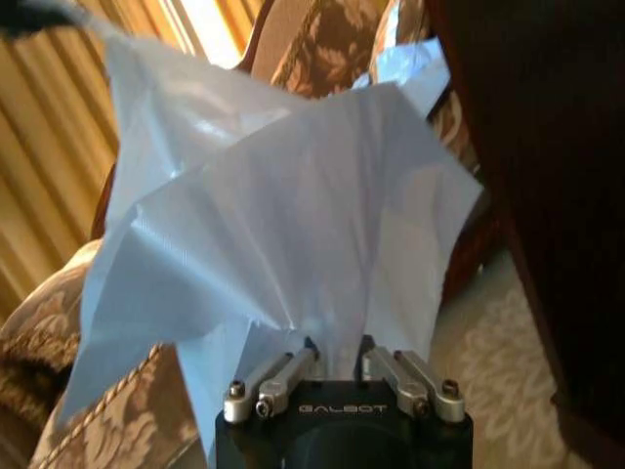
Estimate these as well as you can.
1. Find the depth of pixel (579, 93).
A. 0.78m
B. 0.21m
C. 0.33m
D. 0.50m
C
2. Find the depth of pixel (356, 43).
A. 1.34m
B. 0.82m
A
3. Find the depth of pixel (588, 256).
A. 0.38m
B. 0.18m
A
